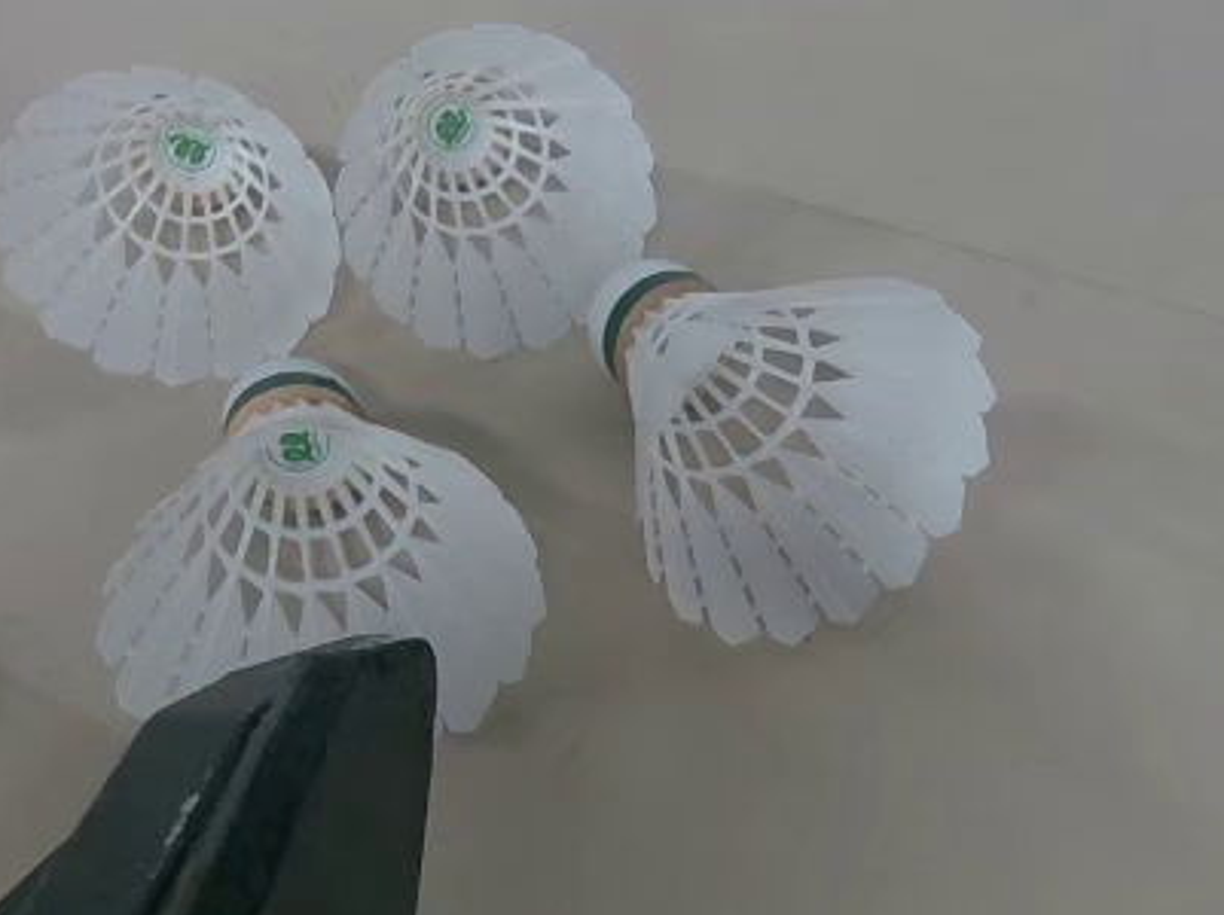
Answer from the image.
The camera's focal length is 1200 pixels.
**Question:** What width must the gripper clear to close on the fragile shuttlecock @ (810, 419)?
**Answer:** About 0.056 meters.

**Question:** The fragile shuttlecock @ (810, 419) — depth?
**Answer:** The fragile shuttlecock @ (810, 419) sits about 0.196 meters away.

